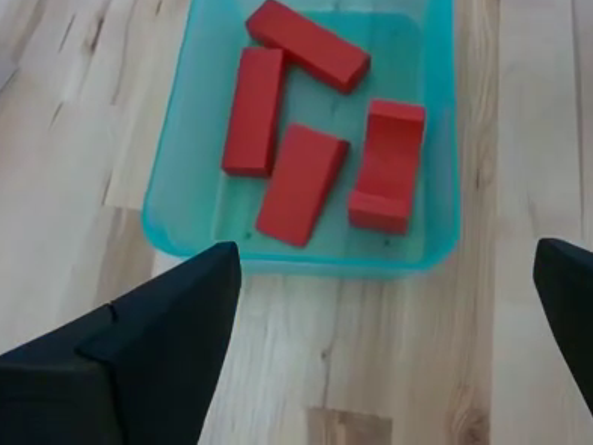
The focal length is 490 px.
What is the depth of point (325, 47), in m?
0.281
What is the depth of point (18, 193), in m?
0.276
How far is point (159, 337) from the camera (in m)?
0.070
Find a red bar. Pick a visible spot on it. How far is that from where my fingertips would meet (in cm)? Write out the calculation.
Where the fingertips would meet: pixel (386, 264), depth ≈ 11.0 cm
Red bar: pixel (334, 61), depth ≈ 27.8 cm
Ahead = object depth − fingertip depth = 27.8 − 11.0 = 16.8 cm
Right of the fingertips ≈ -1.4 cm
Down from the fingertips ≈ -8.6 cm
Distance = √(ahead² + right² + down²) = √(16.8² + (-1.4)² + (-8.6)²) = 18.9 cm
